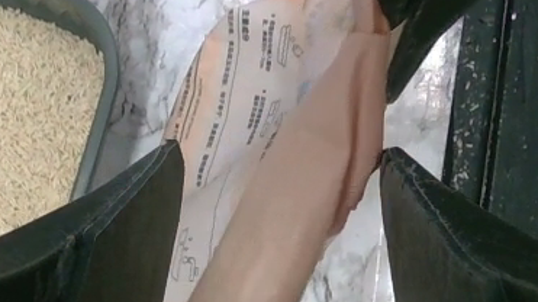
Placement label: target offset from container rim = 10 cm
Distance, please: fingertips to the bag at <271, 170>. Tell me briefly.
Distance from the fingertips to the bag at <271, 170>: 0.007 m.
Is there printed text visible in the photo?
Yes, there is.
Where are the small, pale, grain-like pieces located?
In the grey container at the left
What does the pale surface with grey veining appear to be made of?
Marble or a marble-like material
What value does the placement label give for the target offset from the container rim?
10 cm
